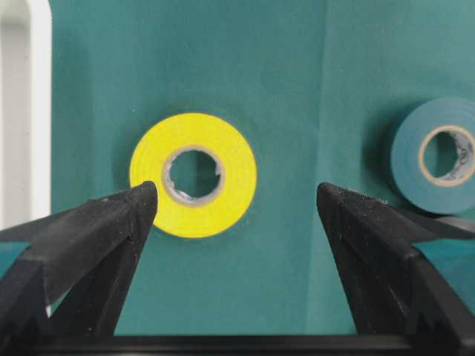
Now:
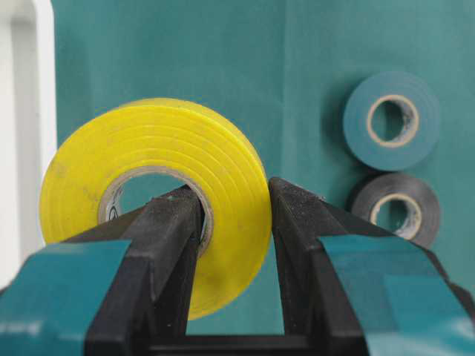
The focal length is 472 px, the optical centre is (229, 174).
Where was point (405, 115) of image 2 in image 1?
[461, 149]
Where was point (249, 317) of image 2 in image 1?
out of view
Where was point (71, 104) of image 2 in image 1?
[69, 122]
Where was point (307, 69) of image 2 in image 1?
[349, 90]
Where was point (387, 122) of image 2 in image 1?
[438, 157]
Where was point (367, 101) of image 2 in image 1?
[420, 132]
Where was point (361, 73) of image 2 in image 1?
[411, 97]
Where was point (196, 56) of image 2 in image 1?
[218, 71]
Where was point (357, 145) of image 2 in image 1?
[406, 184]
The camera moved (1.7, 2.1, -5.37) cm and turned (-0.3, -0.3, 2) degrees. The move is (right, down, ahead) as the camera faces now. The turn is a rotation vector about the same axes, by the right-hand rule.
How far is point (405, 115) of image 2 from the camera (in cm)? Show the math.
In image 1: (461, 149)
Lens distortion: small
Corrected for the turn = (461, 149) rotated by (0.3, 0.3, -2) degrees = (463, 138)
Disparity in x = 463 - 405 = 58 px
Pixels from centre = 463 - 229 = 234 px
Depth = (focal length · move right - pixels from centre · move ahead) / disparity = (472 · 1.7 - 234 · (-5.37)) / 58 = (802.4 - (-1256.58)) / 58 = 2058.98 / 58 = 35.5 cm
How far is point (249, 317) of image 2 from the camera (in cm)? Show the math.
In image 1: out of view, so can't triangulate
Depth ≈ 36.8 cm
